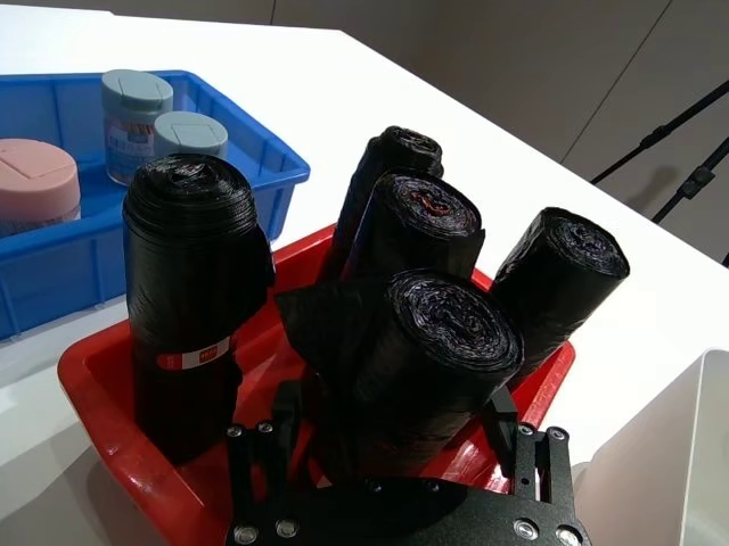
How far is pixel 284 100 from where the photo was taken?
649 mm

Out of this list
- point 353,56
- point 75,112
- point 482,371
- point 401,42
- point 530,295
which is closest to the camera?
point 482,371

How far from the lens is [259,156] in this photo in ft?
1.297

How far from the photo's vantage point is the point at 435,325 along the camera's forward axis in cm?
13.1

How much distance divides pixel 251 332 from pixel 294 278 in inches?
1.88

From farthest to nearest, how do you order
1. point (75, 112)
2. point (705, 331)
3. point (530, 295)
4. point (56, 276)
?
point (705, 331) > point (75, 112) > point (56, 276) > point (530, 295)

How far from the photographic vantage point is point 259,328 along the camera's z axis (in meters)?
0.304

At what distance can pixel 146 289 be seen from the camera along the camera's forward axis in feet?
0.527

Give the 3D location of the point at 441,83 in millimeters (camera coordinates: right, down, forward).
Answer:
(422, -1088, 2513)

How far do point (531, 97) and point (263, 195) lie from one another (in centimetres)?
239.0

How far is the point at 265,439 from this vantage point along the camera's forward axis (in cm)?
14.9

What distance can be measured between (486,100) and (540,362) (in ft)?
8.255

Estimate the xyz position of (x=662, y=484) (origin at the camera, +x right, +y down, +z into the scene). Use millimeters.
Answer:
(137, 96, 205)

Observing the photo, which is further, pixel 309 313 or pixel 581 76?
pixel 581 76

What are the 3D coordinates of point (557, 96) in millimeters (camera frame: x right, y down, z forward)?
(988, -933, 2298)

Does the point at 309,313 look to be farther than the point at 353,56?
No

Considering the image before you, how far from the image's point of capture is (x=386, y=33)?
2.026 meters

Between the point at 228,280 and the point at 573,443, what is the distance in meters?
0.324

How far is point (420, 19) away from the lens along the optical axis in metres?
2.147

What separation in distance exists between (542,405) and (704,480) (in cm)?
17.5

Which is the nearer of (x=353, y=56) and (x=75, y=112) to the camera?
(x=75, y=112)

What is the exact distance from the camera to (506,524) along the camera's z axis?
0.105 metres

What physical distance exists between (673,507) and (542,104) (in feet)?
8.263
